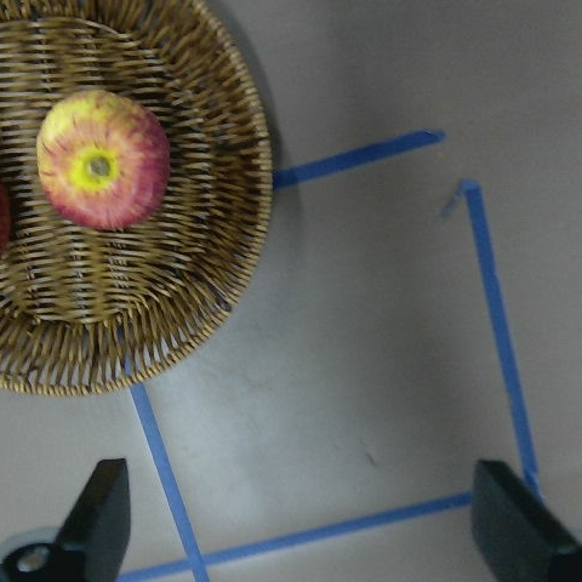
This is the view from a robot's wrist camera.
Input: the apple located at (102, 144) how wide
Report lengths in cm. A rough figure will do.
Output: Around 7 cm
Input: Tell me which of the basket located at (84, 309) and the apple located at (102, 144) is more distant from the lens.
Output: The basket
